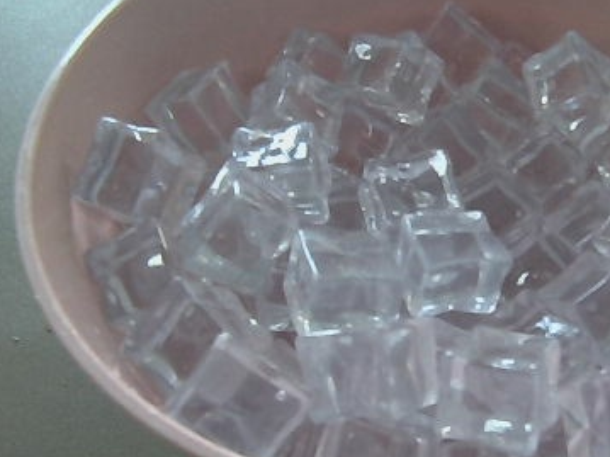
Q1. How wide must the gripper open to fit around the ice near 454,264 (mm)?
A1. 29 millimeters

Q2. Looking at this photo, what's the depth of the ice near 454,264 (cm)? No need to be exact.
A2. 20 centimeters

